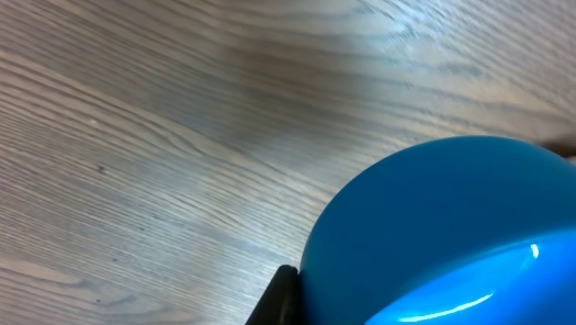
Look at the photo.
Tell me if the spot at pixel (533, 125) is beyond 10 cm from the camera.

Yes.

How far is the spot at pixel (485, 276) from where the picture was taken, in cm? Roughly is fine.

About 11 cm.

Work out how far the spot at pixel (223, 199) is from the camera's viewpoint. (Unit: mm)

About 269 mm.

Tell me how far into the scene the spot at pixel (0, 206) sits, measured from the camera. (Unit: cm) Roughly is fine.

About 28 cm.

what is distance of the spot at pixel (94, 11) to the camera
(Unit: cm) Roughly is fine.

About 22 cm.

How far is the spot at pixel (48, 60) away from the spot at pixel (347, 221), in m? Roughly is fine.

About 0.24 m.

